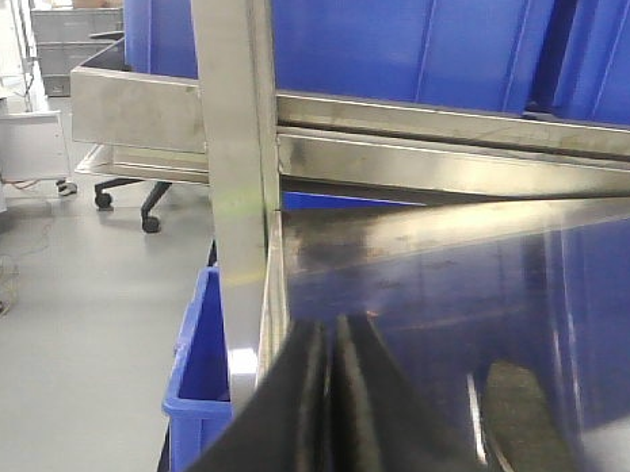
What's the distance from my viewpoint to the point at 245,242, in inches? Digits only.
24.9
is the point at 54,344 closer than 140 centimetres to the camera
No
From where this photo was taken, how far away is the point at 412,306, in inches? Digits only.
17.8
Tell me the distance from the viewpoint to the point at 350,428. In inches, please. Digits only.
3.5
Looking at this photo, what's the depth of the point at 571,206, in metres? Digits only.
0.611
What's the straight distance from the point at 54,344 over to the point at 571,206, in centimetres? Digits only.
157.9
